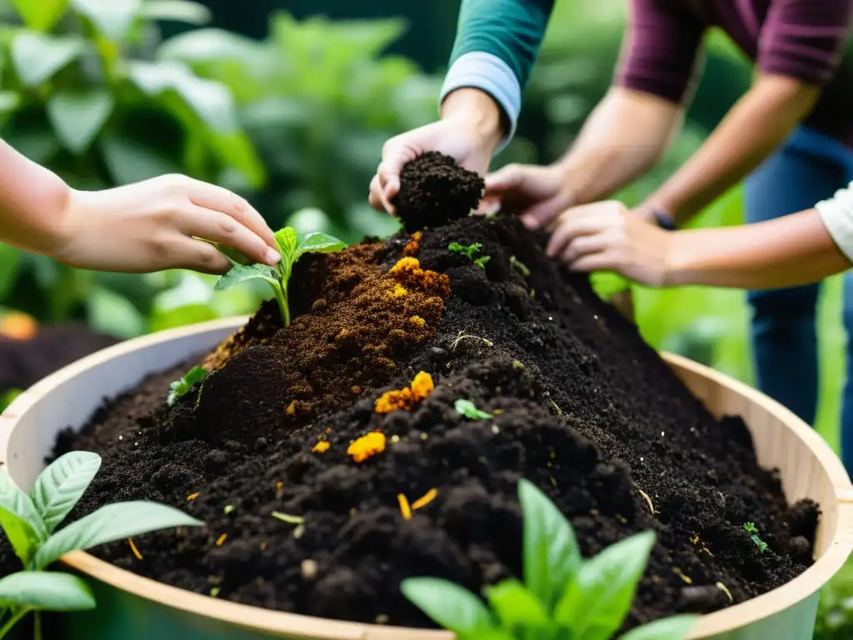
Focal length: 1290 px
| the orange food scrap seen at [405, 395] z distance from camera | 93.2 cm |
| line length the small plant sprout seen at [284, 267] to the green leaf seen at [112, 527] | 32.9 cm |
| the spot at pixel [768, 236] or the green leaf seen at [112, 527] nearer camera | the green leaf seen at [112, 527] |
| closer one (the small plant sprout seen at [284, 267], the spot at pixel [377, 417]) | the spot at pixel [377, 417] |
